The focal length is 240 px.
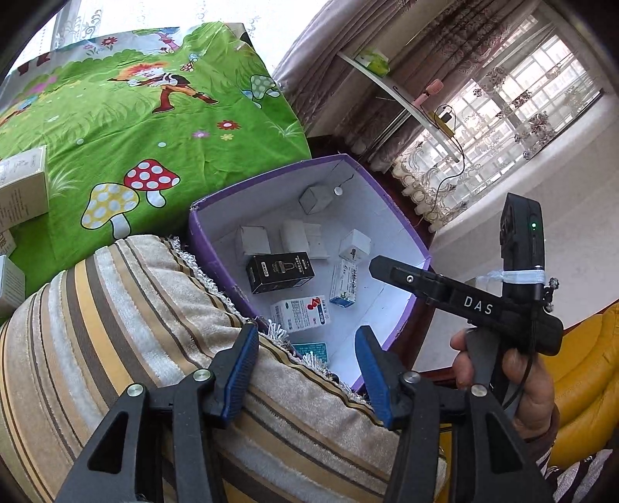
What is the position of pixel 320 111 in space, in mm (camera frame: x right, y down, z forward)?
(87, -881, 1135)

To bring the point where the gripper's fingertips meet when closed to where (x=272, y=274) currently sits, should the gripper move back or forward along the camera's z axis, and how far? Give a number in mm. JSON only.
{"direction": "forward", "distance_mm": 171}

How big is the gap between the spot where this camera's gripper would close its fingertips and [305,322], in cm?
16.7

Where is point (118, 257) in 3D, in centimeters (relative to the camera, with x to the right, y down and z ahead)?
(-12.8, -0.7, 12.7)

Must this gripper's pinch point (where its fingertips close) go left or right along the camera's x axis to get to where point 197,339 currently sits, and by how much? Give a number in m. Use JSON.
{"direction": "left", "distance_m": 0.053}

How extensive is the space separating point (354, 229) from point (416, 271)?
276 mm

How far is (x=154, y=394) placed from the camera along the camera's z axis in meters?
0.06

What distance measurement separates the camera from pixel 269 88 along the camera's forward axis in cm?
33.2

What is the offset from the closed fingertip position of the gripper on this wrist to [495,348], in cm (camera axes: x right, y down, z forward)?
(14.7, 2.8, 0.2)

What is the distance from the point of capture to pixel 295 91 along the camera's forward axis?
84.0 centimetres

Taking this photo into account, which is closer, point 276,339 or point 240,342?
point 240,342

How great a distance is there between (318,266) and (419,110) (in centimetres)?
88.4

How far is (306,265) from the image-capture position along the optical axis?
1.100 ft

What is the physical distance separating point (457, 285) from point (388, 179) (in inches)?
69.24

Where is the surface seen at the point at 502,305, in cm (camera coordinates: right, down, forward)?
(11.9, 2.3, 10.6)

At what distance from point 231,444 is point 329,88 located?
1.33 metres

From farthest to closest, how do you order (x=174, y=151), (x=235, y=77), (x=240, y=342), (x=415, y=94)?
1. (x=415, y=94)
2. (x=235, y=77)
3. (x=174, y=151)
4. (x=240, y=342)

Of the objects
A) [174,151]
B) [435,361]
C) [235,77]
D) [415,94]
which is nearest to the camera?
[174,151]

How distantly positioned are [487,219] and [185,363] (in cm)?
149.6

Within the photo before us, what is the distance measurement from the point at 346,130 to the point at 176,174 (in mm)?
1633

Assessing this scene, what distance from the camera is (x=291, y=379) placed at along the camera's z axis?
0.352 ft

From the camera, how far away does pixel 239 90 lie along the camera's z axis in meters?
0.32

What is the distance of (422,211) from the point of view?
5.061 ft

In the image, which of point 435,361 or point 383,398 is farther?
point 435,361

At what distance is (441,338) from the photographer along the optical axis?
3.246 feet

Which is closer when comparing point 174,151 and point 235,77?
point 174,151

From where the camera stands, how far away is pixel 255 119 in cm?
31.3
